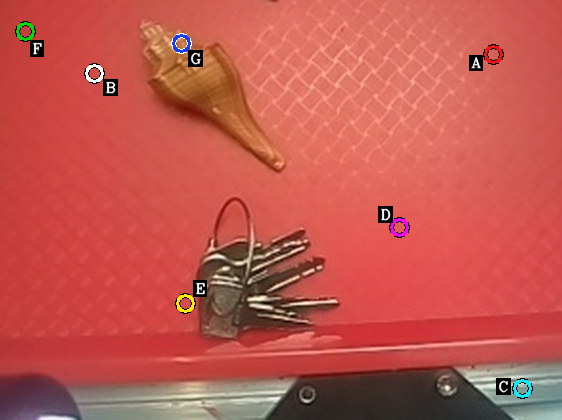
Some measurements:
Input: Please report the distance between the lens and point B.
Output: Roughly 11.8 inches
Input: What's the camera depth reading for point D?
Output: Roughly 11.3 inches
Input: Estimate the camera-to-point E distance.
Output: Roughly 11.5 inches
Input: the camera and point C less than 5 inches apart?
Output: No
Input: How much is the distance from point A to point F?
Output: Roughly 8.8 inches
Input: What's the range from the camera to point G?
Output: Roughly 10.8 inches
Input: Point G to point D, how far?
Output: Roughly 5.0 inches
